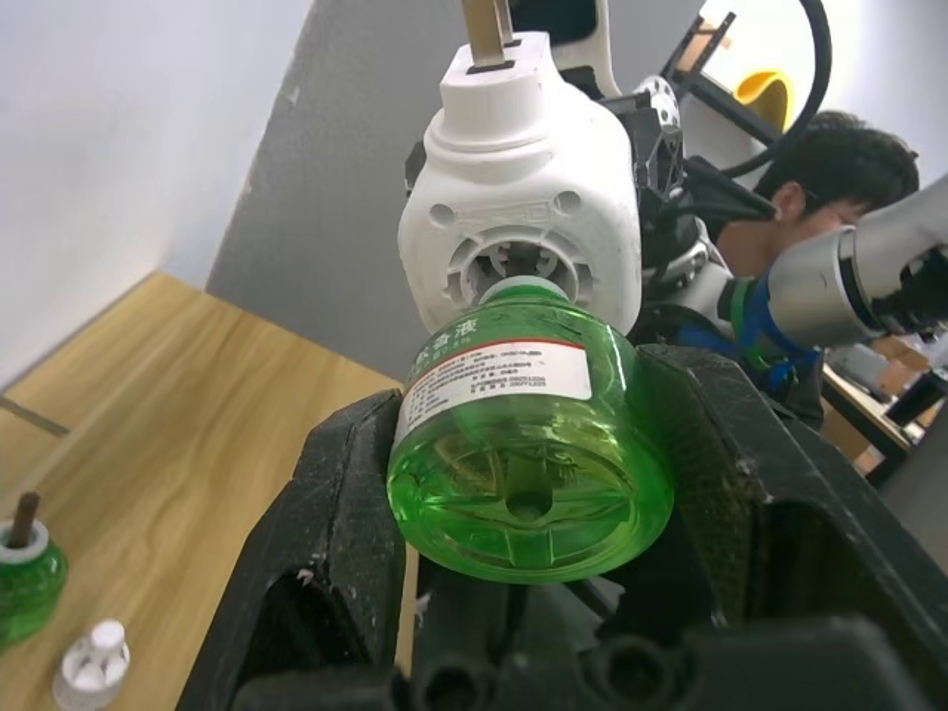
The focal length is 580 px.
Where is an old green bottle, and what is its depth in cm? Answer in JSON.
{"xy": [27, 563], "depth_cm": 22.2}
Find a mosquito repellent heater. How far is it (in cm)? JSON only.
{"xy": [522, 222], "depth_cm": 11.9}
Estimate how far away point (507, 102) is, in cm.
10.7
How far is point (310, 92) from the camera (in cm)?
52.7
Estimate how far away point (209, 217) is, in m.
0.513
